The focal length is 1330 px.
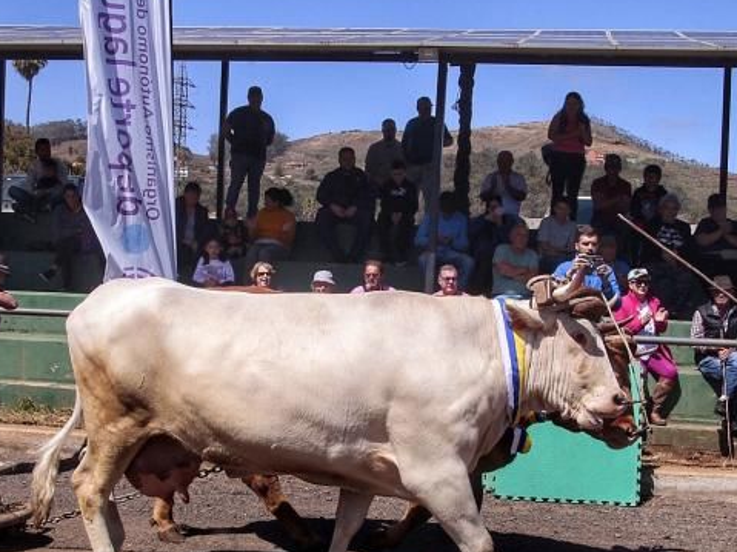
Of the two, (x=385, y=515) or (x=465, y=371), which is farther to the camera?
(x=385, y=515)

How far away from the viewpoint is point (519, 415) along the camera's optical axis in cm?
736

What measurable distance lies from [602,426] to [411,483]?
1164 millimetres

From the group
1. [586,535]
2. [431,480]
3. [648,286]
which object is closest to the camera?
[431,480]

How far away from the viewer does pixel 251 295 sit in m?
7.54

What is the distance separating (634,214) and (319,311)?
7495 mm

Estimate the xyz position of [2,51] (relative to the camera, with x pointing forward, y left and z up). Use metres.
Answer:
(14.80, 3.98, 2.43)

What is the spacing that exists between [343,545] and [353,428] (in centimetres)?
88

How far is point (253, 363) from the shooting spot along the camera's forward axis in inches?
277

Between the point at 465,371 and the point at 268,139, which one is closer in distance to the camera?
the point at 465,371

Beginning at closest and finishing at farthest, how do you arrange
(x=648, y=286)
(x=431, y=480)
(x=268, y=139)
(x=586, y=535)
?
(x=431, y=480) < (x=586, y=535) < (x=648, y=286) < (x=268, y=139)

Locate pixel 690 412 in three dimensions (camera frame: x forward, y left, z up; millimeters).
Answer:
(11824, -2885, -1227)

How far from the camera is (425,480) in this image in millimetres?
6856

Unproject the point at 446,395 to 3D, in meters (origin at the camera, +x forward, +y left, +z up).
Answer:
(6.93, -0.41, -0.63)

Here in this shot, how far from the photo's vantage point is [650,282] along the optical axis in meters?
13.4

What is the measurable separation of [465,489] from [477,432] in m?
0.32

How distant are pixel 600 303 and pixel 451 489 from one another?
140 centimetres

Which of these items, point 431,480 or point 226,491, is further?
point 226,491

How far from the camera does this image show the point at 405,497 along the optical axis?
713 cm

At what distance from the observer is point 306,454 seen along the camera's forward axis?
22.9ft

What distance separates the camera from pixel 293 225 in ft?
49.1

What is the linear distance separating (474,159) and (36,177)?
17450 millimetres

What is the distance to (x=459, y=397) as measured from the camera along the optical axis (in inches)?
273
